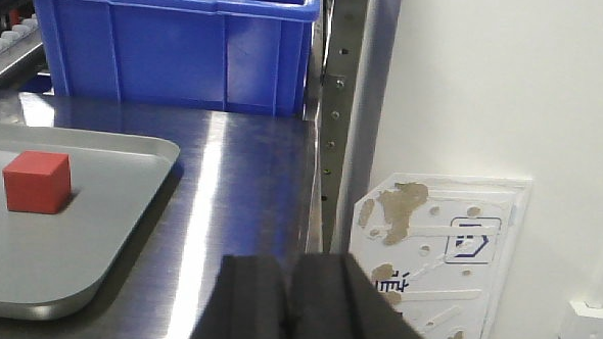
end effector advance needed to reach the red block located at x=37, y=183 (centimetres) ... 23.1
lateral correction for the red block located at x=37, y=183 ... left
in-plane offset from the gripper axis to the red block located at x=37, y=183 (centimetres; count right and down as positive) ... -17.9, 8.0
